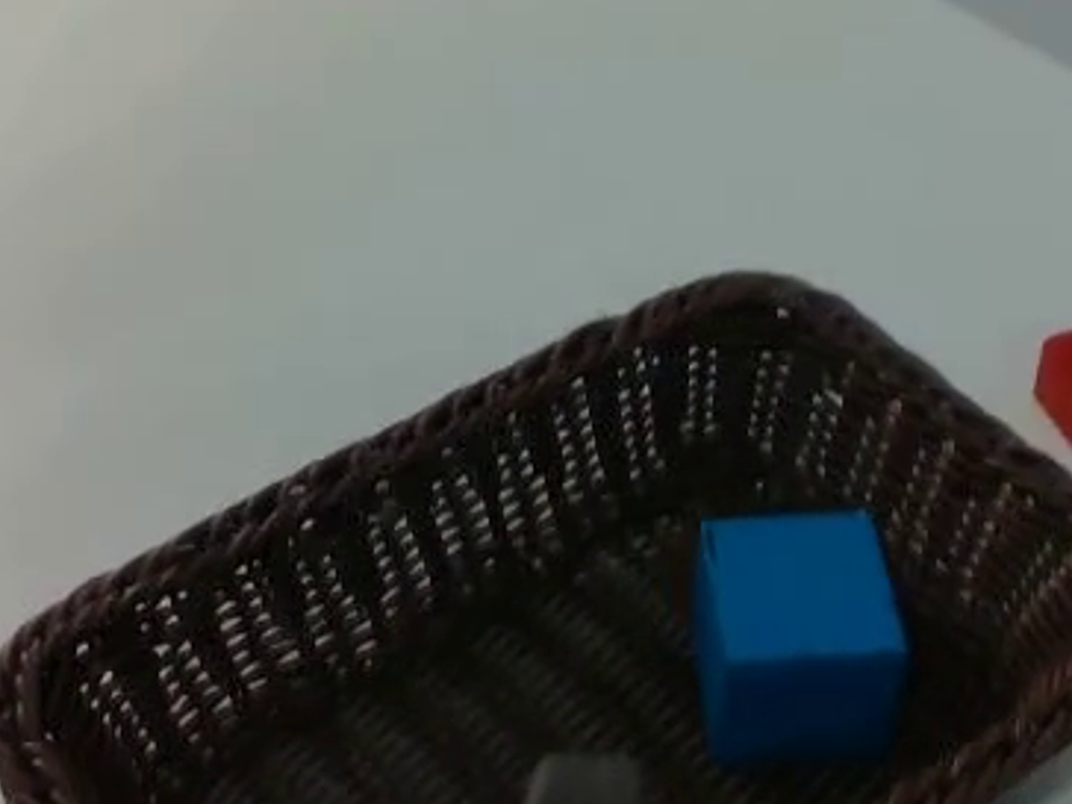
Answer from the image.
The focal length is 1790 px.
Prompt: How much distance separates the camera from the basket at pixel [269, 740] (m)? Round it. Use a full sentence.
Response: The basket at pixel [269, 740] sits 0.52 meters from the camera.

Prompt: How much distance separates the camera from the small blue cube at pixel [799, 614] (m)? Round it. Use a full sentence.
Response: The small blue cube at pixel [799, 614] sits 0.49 meters from the camera.

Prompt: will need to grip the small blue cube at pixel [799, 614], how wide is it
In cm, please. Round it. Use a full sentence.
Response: Measured across, the small blue cube at pixel [799, 614] comes to 6 centimeters.

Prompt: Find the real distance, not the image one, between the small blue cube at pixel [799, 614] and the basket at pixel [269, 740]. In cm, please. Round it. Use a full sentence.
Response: The distance of the small blue cube at pixel [799, 614] from the basket at pixel [269, 740] is about 16 centimeters.

